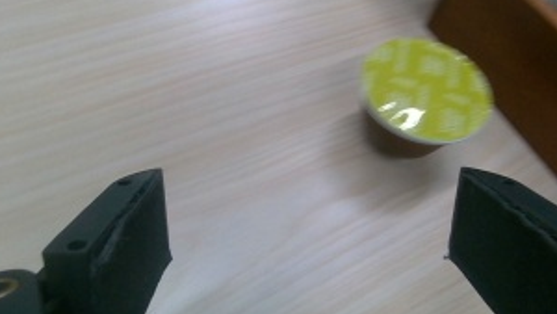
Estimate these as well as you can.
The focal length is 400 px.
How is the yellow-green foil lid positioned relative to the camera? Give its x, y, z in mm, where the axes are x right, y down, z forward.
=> (64, -28, 161)
